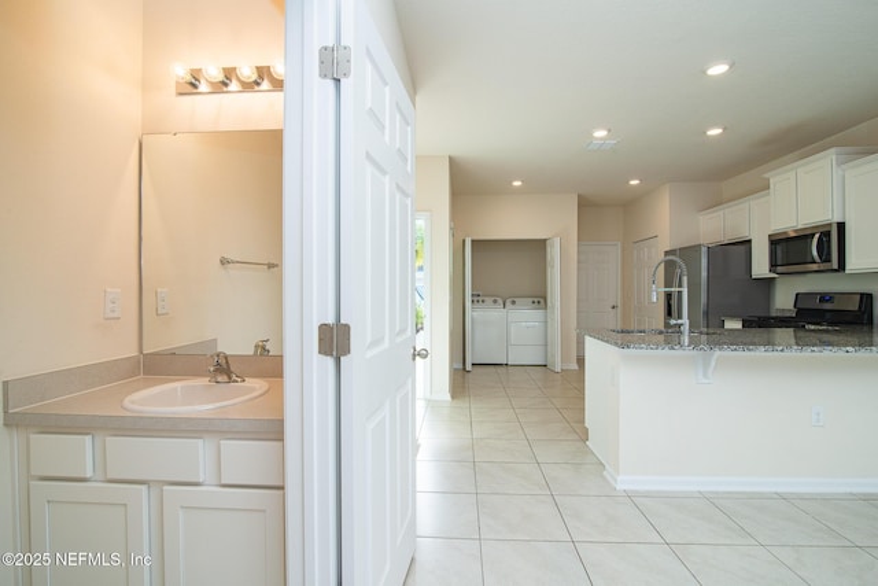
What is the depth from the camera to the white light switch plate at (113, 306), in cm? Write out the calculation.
Edge pixels: (112, 289), (112, 319)
True size parallel to the image plane ≈ 12.2 cm
Size in pixels = 319 - 289 = 30 px
Focal length ≈ 400 px
Depth = focal length × true size / size in pixels = 400 × 12.2 / 30 = 162.7 cm
